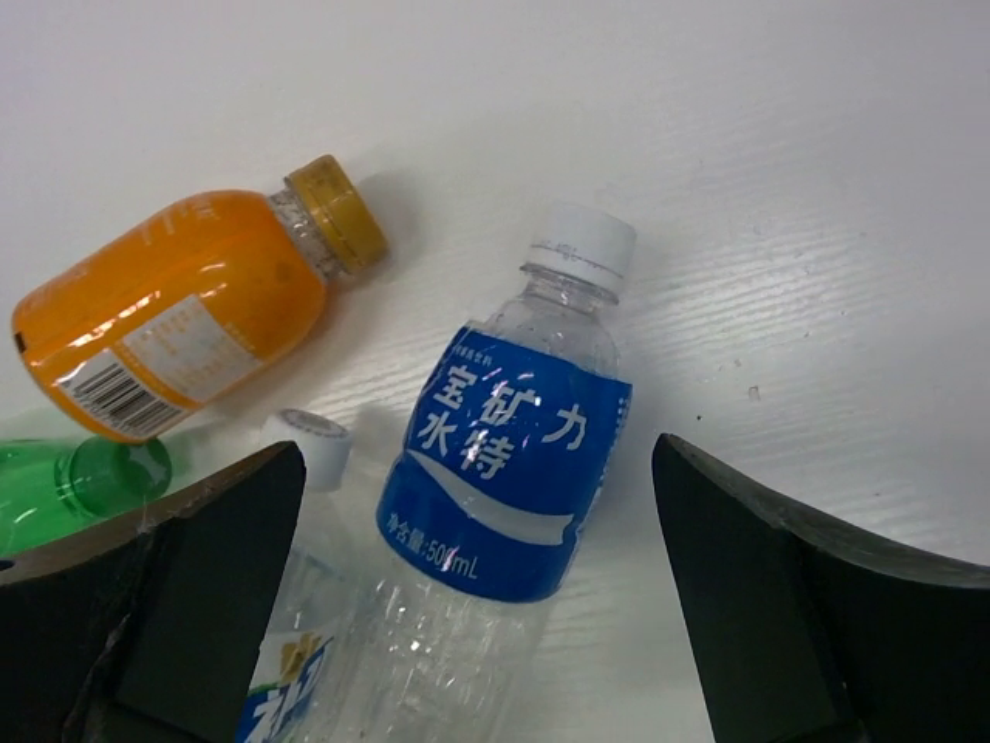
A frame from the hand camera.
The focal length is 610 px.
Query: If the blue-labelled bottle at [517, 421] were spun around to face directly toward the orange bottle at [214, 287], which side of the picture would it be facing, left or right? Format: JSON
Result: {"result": "left"}
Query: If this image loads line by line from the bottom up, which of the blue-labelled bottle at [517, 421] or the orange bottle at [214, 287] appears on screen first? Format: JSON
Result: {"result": "the blue-labelled bottle"}
